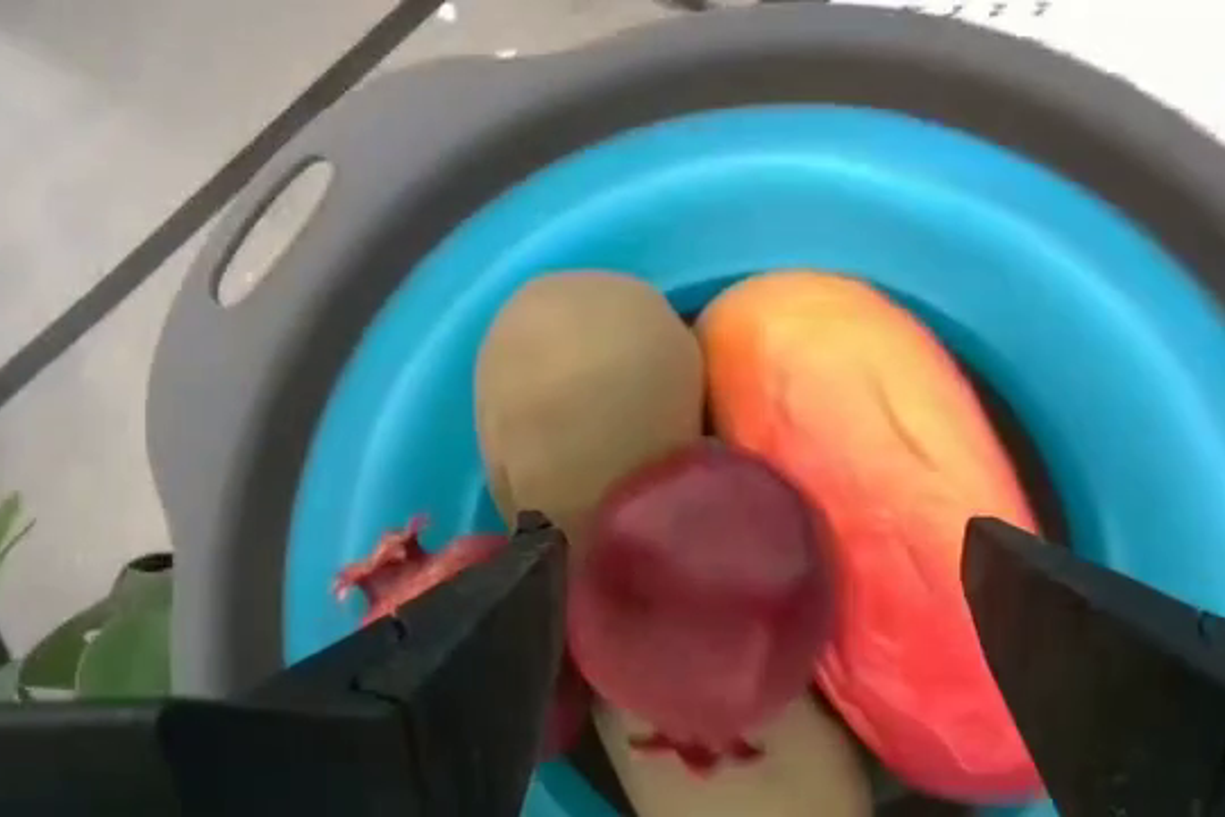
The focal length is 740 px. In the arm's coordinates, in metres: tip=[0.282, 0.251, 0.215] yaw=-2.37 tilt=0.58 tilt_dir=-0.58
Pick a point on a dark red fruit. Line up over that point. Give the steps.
Dark red fruit: pixel (702, 577)
Where the gripper would land: (763, 544)
Offset right in the picture ≈ -0.009 m
Offset up in the picture ≈ -0.005 m
Picture right, in the arm's axes = (cos(yaw), sin(yaw)) = (cos(-2.37), sin(-2.37)) = (-0.717, -0.697)
Picture up, in the arm's axes = (-sin(yaw), cos(yaw)) = (0.697, -0.717)
Move = offset right · picture right + offset up · picture up = -0.009 · (-0.717, -0.697) + (-0.005) · (0.697, -0.717) = (0.003, 0.010) m
Target = tip + move = (0.282, 0.251) + (0.003, 0.010) = (0.285, 0.261) m
Length of the move = √(0.003² + 0.010²) = 0.010 m
Lined up already (within 0.02 m)? 0.010 < 0.02, so yes
